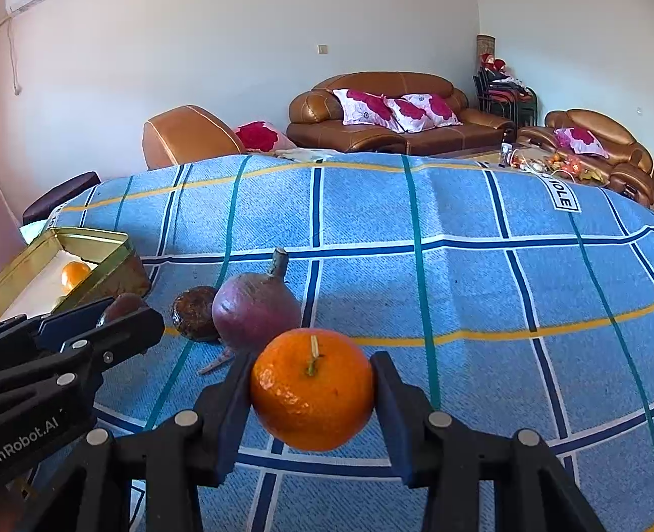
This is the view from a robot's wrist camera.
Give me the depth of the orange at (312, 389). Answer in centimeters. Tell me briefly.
Roughly 9.0 centimetres from the viewpoint.
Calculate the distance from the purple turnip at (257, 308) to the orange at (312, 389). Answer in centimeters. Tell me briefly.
8.4 centimetres or so.
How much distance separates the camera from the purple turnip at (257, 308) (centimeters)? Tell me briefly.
It's roughly 16.5 centimetres from the lens.
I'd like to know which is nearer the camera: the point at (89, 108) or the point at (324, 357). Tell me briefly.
The point at (324, 357) is nearer.
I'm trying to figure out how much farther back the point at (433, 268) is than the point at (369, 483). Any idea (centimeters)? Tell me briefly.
About 10.2 centimetres.
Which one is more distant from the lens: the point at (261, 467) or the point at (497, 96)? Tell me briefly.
The point at (497, 96) is the more distant one.
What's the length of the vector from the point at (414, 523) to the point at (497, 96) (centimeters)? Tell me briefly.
Close to 390.7 centimetres.
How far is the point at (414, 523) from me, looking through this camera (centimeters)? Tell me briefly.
Roughly 9.5 centimetres from the viewpoint.
